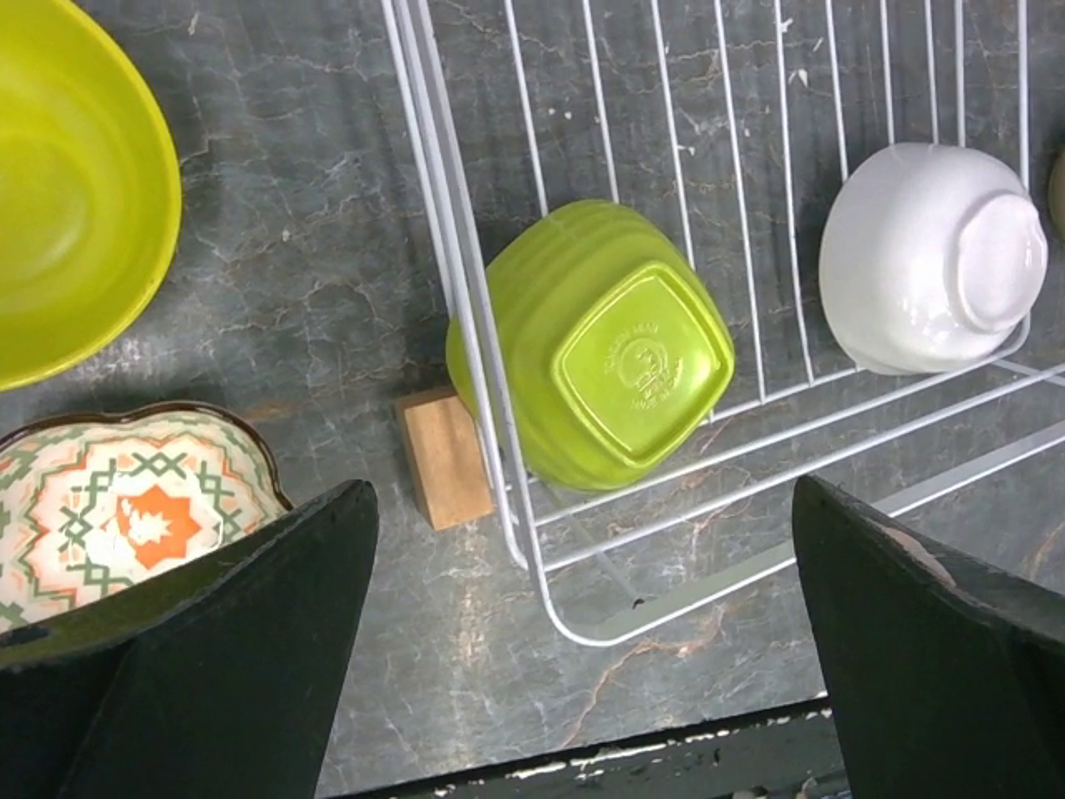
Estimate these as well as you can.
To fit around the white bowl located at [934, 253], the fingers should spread 98 millimetres.
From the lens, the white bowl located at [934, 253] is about 297 millimetres away.
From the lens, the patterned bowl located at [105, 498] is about 241 millimetres away.
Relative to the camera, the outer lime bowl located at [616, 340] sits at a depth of 240 millimetres.
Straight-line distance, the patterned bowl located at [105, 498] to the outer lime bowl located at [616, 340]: 180 millimetres.
